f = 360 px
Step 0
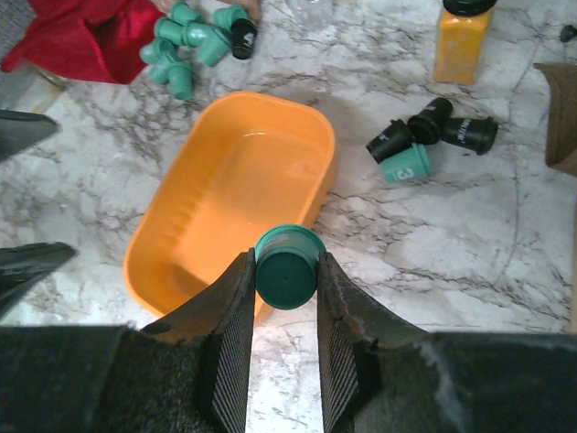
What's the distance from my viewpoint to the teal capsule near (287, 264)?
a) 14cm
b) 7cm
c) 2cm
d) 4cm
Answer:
a
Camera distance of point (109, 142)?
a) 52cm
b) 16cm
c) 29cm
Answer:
a
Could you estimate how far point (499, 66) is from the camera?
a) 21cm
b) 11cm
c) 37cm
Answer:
c
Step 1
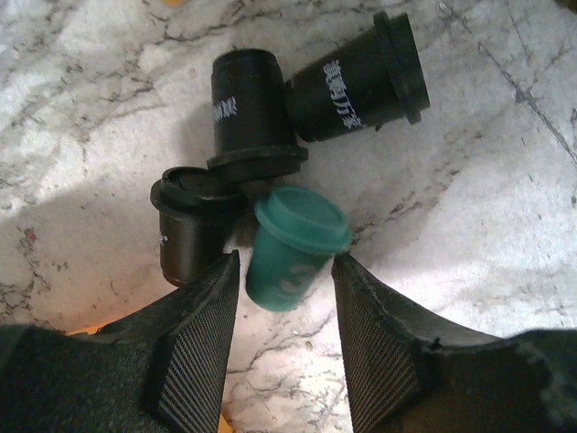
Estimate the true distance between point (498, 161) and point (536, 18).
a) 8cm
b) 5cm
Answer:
b
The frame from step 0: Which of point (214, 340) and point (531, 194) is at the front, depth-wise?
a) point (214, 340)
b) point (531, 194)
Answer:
a
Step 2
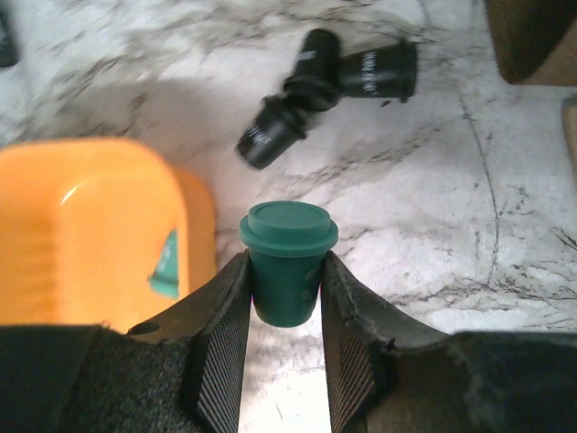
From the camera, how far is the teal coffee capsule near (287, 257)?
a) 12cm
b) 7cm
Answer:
a
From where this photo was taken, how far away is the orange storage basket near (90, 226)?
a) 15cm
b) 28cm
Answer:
b
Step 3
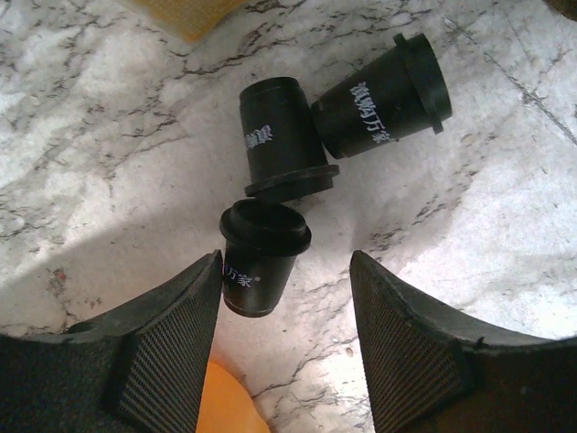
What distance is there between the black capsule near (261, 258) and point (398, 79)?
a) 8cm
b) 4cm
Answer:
a
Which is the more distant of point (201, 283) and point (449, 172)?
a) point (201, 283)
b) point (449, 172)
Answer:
b
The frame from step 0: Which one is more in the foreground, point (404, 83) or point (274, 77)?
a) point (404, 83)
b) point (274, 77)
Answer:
a
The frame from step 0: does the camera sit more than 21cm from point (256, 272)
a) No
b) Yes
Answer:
a
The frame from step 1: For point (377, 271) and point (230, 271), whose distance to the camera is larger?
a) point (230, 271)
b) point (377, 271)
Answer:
b
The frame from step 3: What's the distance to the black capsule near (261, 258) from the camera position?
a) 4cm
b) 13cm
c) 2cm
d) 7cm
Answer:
b
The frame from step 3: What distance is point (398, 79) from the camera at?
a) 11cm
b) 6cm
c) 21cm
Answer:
a
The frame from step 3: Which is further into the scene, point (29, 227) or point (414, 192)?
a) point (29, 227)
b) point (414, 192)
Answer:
a
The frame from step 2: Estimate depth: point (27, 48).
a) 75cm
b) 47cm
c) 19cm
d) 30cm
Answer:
d
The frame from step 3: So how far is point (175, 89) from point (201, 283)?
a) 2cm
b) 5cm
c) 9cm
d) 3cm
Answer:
c
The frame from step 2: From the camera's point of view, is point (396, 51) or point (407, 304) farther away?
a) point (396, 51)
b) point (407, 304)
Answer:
b
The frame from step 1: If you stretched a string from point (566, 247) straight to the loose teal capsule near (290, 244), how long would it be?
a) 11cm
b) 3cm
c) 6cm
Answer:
a
